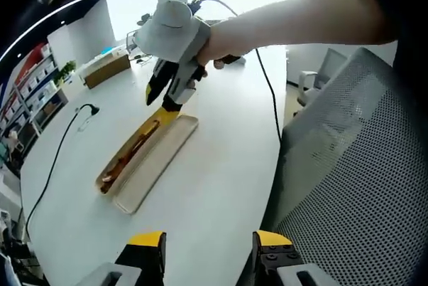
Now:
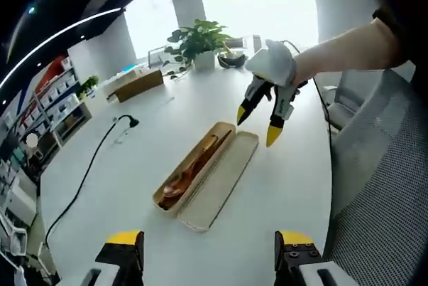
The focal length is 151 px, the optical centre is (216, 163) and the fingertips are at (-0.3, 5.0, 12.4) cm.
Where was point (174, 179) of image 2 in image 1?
[113, 164]
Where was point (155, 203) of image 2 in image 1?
[97, 188]
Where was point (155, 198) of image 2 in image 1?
[98, 183]
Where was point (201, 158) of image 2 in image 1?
[140, 143]
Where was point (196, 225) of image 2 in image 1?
[126, 207]
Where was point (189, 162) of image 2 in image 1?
[127, 148]
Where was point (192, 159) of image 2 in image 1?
[130, 145]
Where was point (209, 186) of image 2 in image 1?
[141, 169]
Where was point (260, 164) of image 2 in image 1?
[193, 148]
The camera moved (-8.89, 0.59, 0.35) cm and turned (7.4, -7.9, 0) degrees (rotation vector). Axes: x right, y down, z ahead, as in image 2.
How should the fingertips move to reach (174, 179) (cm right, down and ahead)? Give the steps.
In image 1: (113, 164)
Lens distortion: too large to triangulate
Estimated depth ≈ 25.8 cm
Right of the camera = (x − centre x) × depth / focal length = (174 − 216) × 25.8 / 151 = -7.2 cm
Down from the camera = (y − centre y) × depth / focal length = (179 − 163) × 25.8 / 151 = 2.7 cm
From the fingertips = (right, down, depth) − fingertips = (-7.2, 2.7, 25.8) − (-0.3, 5.0, 12.4) = (-6.9, -2.3, 13.4) cm
If I closed now, would that point be between the fingertips? no
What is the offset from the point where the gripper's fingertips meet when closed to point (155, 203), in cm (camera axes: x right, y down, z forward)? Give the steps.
In image 1: (97, 188)
Lens distortion: too large to triangulate
Estimated depth ≈ 23.2 cm
Right of the camera ≈ -10.3 cm
Down from the camera ≈ 6.7 cm
From the fingertips = (right, down, depth) − fingertips = (-10.3, 6.7, 23.2) − (-0.3, 5.0, 12.4) = (-10.0, 1.7, 10.8) cm
If I closed now, would that point be between the fingertips? no
